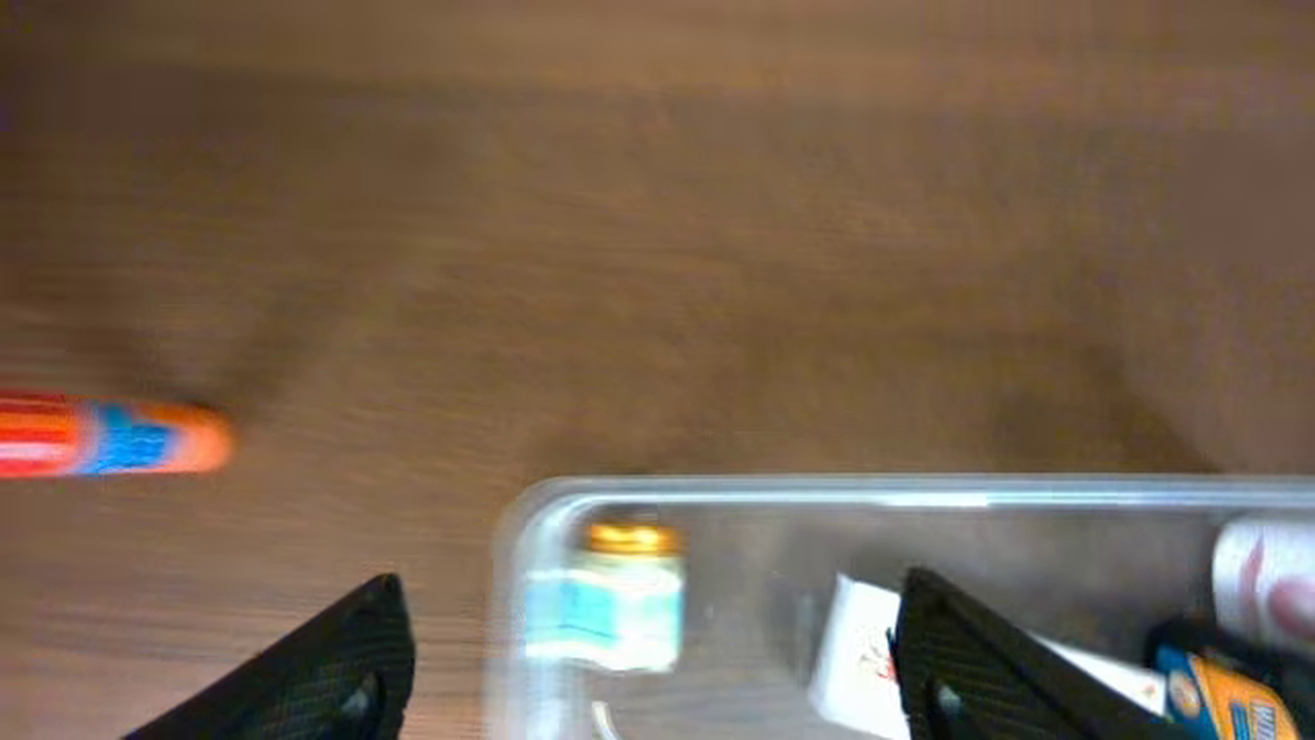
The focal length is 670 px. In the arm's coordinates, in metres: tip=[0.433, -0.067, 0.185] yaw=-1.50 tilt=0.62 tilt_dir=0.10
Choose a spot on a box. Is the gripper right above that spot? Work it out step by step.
Box: at (853, 648)
Going straight down, the gripper lands at: (666, 531)
Error right in the picture ≈ 0.070 m
Error up in the picture ≈ -0.042 m
Picture right, in the arm's axes = (cos(yaw), sin(yaw)) = (cos(-1.50), sin(-1.50)) = (0.071, -0.997)
Picture up, in the arm's axes = (-sin(yaw), cos(yaw)) = (0.997, 0.071)
Move = error right · picture right + error up · picture up = 0.070 · (0.071, -0.997) + (-0.042) · (0.997, 0.071) = (-0.037, -0.073) m
Target = tip + move = (0.433, -0.067) + (-0.037, -0.073) = (0.396, -0.140) m
Length of the move = √((-0.037)² + (-0.073)²) = 0.082 m
Lined up (within 0.02 m)? 0.082 ≥ 0.02, so no
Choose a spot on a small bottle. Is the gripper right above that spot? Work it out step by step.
Small bottle: at (607, 603)
Going straight down, the gripper lands at: (666, 531)
Error right in the picture ≈ -0.021 m
Error up in the picture ≈ -0.025 m
Picture right, in the arm's axes = (cos(yaw), sin(yaw)) = (cos(-1.50), sin(-1.50)) = (0.071, -0.997)
Picture up, in the arm's axes = (-sin(yaw), cos(yaw)) = (0.997, 0.071)
Move = error right · picture right + error up · picture up = -0.021 · (0.071, -0.997) + (-0.025) · (0.997, 0.071) = (-0.026, 0.019) m
Target = tip + move = (0.433, -0.067) + (-0.026, 0.019) = (0.407, -0.048) m
Length of the move = √((-0.026)² + 0.019²) = 0.032 m
Lined up (within 0.02 m)? 0.032 ≥ 0.02, so no
